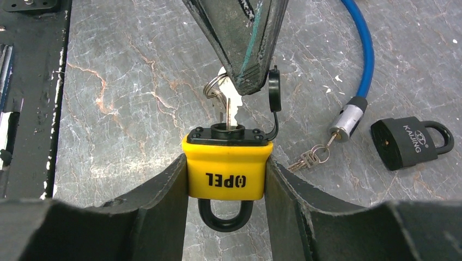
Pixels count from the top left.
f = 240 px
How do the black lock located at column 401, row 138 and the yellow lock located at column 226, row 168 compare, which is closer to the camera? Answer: The yellow lock is the nearer one.
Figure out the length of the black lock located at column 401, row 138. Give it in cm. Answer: Around 8.8 centimetres long.
